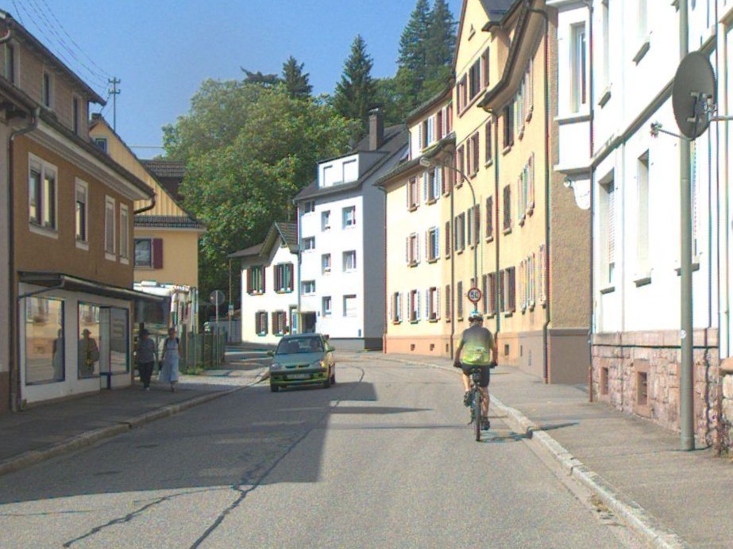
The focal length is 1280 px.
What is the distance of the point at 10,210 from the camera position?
79.3ft

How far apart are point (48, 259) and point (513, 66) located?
1984cm

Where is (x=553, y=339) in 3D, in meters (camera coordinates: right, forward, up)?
(4.91, 33.37, -1.62)

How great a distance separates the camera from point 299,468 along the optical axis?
14293 mm

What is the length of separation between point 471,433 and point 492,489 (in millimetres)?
6292

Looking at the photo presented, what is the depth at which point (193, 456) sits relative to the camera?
16.3 metres

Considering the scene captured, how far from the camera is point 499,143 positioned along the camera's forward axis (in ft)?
159

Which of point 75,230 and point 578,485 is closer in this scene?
point 578,485

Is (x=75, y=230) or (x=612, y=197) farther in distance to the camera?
(x=75, y=230)

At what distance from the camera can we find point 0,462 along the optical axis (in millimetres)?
15960

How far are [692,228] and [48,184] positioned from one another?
621 inches

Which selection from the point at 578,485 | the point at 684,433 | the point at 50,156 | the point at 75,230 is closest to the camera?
the point at 578,485

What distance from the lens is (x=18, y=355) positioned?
24.5m

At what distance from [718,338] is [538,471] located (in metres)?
2.51

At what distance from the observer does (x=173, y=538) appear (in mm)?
9571

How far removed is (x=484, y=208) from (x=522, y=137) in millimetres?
8896

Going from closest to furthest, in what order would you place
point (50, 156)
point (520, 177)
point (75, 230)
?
point (50, 156) < point (75, 230) < point (520, 177)

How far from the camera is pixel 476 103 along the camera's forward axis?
5319 cm

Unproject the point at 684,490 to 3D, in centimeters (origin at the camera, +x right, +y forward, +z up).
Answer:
(278, 1101, -180)

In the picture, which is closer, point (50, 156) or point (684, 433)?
point (684, 433)

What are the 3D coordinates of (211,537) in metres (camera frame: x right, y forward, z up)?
(-1.14, 9.49, -1.86)

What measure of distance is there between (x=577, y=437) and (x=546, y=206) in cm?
1747

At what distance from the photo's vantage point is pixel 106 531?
33.3ft
